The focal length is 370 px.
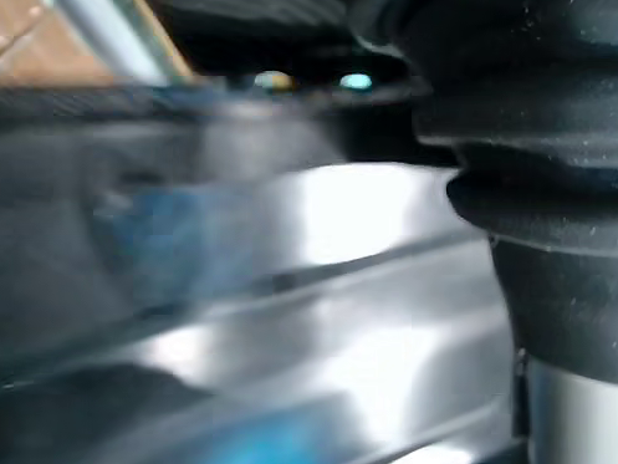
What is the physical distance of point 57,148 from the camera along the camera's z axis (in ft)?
0.365

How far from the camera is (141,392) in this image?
14.4 cm

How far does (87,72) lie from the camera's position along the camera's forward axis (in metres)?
0.152

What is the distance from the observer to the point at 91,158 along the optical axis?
0.119 meters

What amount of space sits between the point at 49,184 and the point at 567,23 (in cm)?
13.0

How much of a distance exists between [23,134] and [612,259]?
0.432ft

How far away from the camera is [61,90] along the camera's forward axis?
103 mm

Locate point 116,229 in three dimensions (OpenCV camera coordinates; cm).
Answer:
(-6.7, 0.0, 13.8)

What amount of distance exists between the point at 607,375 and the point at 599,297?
11 mm

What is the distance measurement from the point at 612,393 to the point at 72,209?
0.144 metres

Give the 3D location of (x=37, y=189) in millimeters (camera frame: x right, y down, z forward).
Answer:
(-78, -12, 117)

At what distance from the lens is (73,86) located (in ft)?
0.340

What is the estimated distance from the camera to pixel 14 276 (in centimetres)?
12.3

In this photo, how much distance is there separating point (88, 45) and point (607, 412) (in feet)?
0.573

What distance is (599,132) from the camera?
51 millimetres

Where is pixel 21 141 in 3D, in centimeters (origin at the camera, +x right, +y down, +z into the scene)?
(-7.4, -2.3, 10.6)

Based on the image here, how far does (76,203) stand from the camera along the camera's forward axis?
0.416ft
